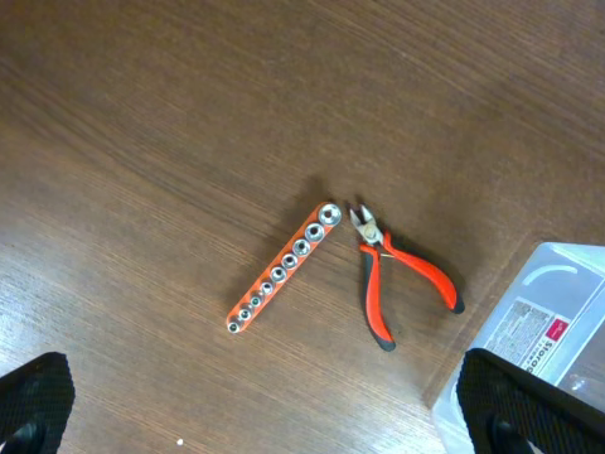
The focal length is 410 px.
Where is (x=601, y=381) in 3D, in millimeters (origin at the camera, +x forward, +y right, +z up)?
(330, 229, -118)

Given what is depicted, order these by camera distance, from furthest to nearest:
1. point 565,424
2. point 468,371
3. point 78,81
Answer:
1. point 78,81
2. point 468,371
3. point 565,424

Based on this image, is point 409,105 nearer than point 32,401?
No

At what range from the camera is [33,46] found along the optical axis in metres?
0.293

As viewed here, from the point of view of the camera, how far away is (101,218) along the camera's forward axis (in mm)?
305

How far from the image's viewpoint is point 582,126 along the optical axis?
1.029ft

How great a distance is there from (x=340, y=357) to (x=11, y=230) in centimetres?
27.7

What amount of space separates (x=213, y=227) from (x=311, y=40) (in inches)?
6.15

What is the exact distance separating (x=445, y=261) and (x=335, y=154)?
11.6 cm

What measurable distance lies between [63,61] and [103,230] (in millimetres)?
132

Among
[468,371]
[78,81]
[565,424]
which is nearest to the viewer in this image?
[565,424]

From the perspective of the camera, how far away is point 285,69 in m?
0.302

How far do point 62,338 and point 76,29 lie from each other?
0.240 metres

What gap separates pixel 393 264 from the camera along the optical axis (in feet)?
1.039

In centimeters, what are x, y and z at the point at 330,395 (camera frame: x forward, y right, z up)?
(32.4, 2.2, -13.2)

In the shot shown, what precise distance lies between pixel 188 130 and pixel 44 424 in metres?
0.252

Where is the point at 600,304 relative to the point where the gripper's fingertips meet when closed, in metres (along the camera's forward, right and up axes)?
(0.126, 0.161, -0.006)

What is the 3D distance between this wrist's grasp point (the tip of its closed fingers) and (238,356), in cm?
23.7

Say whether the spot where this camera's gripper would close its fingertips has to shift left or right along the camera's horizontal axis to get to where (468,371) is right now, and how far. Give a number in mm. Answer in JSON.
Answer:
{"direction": "right", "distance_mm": 47}

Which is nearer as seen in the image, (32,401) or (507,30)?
(32,401)

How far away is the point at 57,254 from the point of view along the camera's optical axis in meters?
0.306

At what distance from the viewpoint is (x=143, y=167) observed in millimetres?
303

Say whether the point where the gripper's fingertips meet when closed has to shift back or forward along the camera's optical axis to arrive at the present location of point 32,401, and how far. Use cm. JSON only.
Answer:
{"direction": "back", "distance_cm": 1.9}

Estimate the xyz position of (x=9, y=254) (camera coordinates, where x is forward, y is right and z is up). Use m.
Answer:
(0.304, -0.232, -0.021)

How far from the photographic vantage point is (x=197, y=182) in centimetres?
30.6

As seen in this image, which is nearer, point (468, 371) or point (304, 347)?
point (468, 371)

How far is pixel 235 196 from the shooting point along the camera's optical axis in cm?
30.8
